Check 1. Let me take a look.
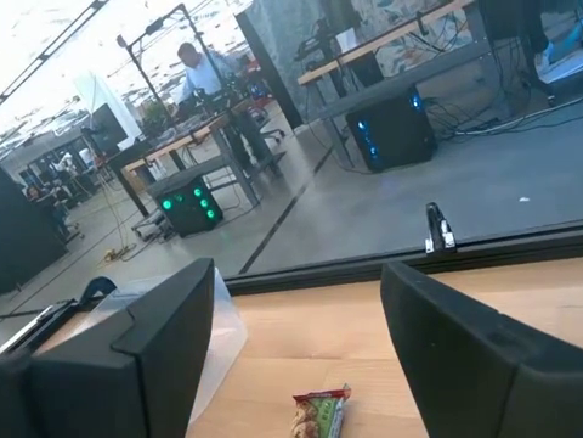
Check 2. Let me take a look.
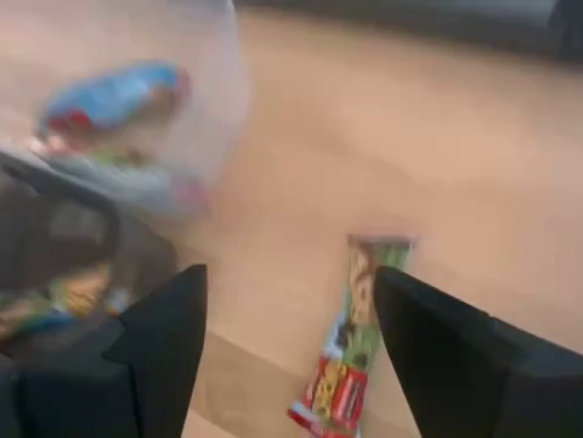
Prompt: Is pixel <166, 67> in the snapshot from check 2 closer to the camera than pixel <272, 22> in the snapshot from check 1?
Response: yes

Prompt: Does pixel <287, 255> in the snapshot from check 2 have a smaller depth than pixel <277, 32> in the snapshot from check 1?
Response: yes

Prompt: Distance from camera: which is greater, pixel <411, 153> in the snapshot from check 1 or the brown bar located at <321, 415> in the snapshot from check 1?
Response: pixel <411, 153> in the snapshot from check 1

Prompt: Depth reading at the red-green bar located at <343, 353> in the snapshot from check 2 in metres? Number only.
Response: 0.23

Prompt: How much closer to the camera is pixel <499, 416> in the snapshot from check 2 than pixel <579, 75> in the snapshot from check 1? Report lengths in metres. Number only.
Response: 2.43

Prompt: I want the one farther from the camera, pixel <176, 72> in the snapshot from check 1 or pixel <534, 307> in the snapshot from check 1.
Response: pixel <176, 72> in the snapshot from check 1

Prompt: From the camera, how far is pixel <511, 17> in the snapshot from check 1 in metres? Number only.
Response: 2.55

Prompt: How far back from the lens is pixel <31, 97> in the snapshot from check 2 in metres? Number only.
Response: 0.34

